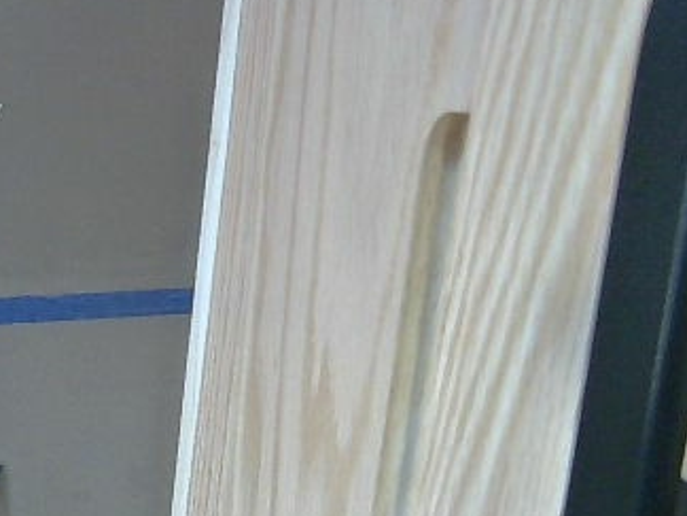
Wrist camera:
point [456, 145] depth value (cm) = 22.1
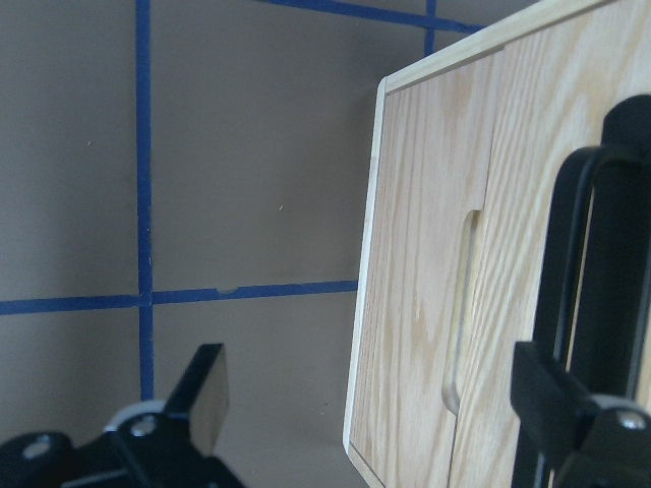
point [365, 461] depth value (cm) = 39.3
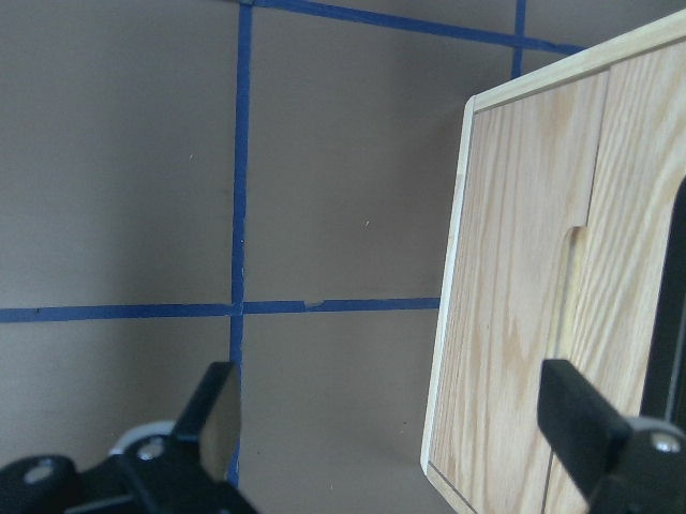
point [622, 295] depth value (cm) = 25.9
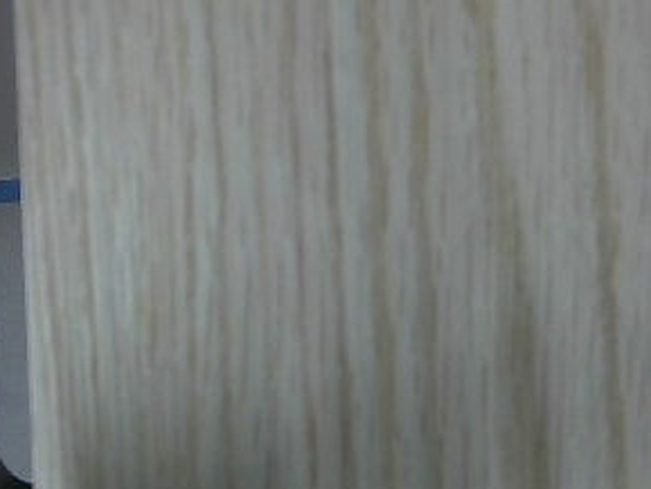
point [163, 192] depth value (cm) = 15.5
